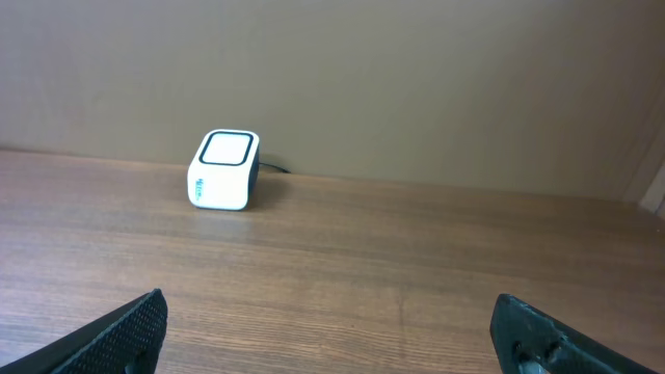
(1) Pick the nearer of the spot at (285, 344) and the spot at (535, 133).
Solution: the spot at (285, 344)
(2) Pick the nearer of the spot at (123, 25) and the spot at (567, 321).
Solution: the spot at (567, 321)
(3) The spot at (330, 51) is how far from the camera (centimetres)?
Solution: ~54.9 centimeters
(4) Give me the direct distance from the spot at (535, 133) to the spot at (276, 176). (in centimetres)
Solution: ~46.8 centimeters
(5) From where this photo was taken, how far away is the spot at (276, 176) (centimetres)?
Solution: ~63.1 centimeters
